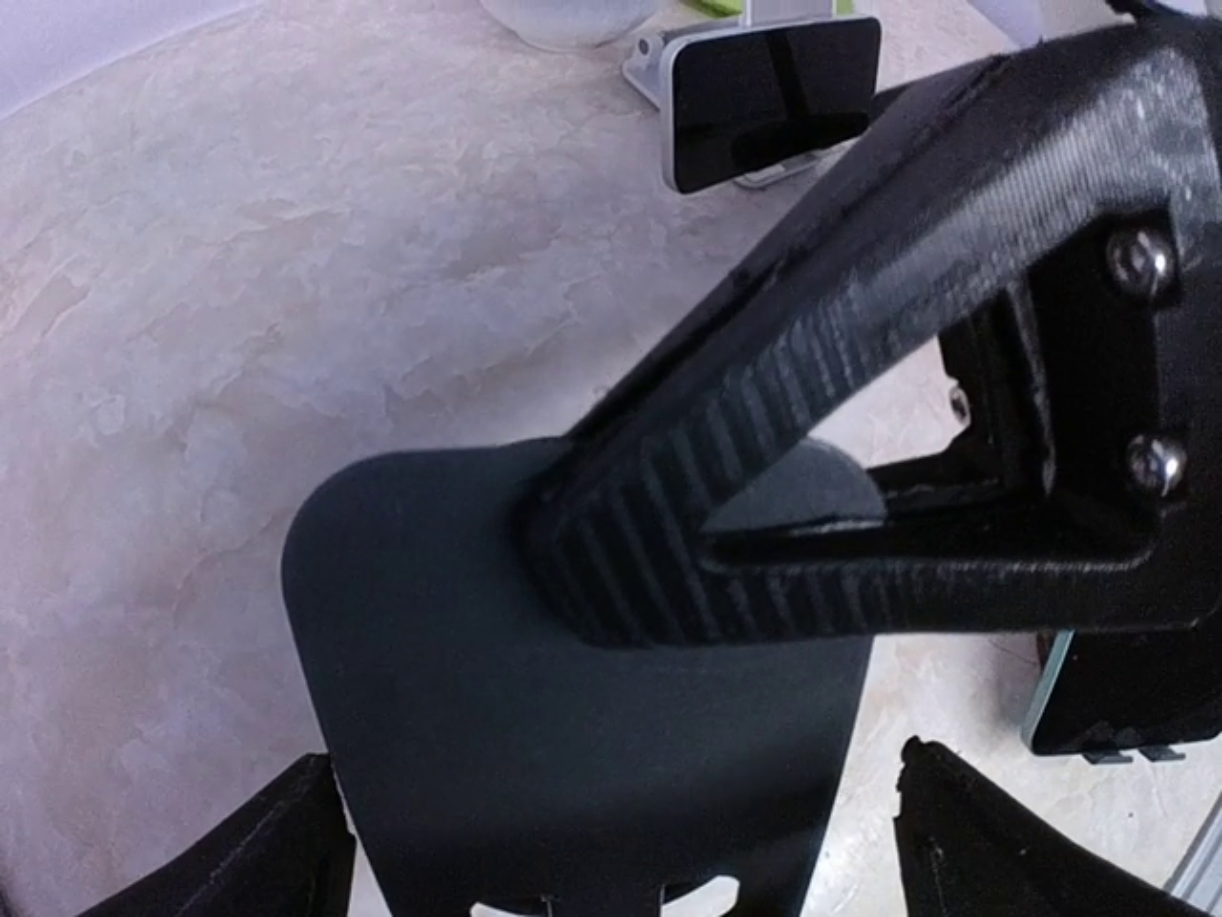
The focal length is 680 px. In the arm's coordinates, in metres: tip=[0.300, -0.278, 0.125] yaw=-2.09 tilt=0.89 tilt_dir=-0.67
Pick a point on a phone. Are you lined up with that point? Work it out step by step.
Phone: pixel (757, 96)
Spot straight below the gripper: (621, 793)
Offset right in the image ~ 0.078 m
Offset up in the image ~ 0.260 m
Image right, in the arm's axes = (cos(yaw), sin(yaw)) = (cos(-2.09), sin(-2.09)) = (-0.496, -0.868)
Image up, in the arm's axes = (-sin(yaw), cos(yaw)) = (0.868, -0.496)
Move = offset right * image right + offset up * image up = 0.078 * (-0.496, -0.868) + 0.260 * (0.868, -0.496) = (0.187, -0.197) m
New position = tip + move = (0.300, -0.278) + (0.187, -0.197) = (0.487, -0.475) m
Distance to move = sqrt(0.187**2 + (-0.197)**2) = 0.272 m
Lined up (within 0.02 m)? 0.272 >= 0.02, so no
